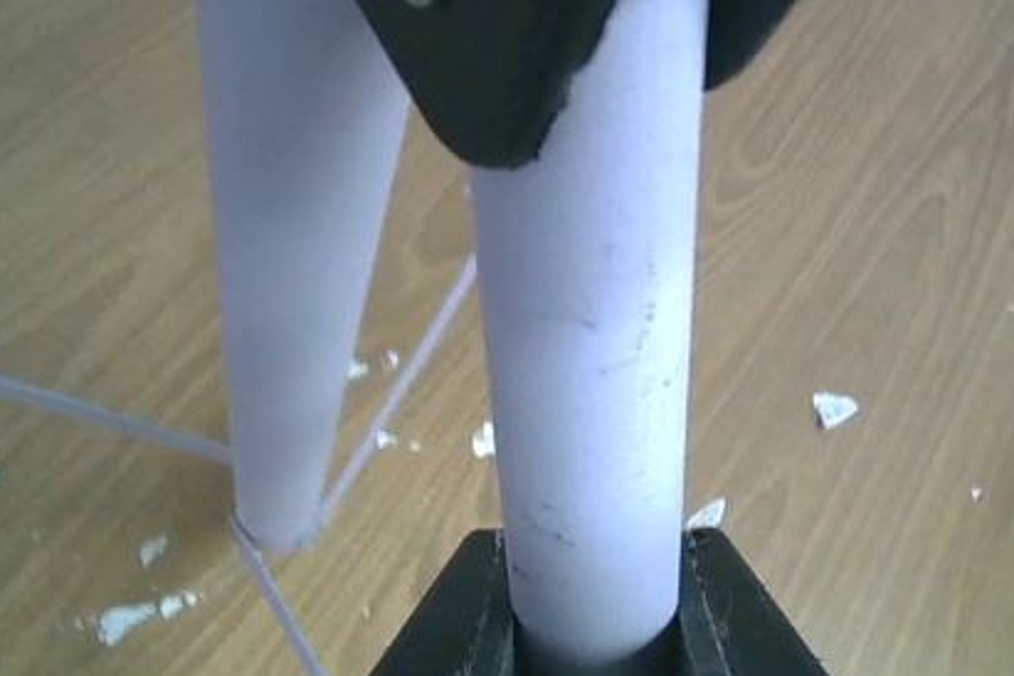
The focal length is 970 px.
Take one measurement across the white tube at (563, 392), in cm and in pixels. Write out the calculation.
Real span ≈ 1.3 cm
Edges: (492, 389), (687, 398)
Apparent span = sqrt((687 - 492)^2 + (398 - 389)^2) = 195 px
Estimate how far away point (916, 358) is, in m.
0.365
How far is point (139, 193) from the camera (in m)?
0.308
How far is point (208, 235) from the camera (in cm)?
30.8
